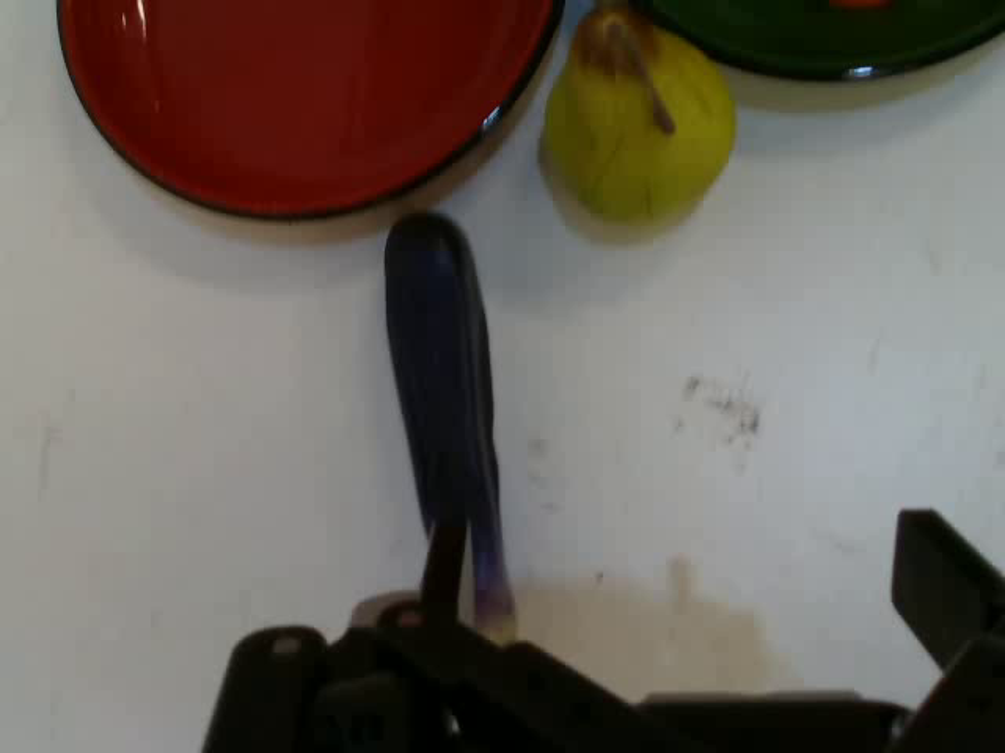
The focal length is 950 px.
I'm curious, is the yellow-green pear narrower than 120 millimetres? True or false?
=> True
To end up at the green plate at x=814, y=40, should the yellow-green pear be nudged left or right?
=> right
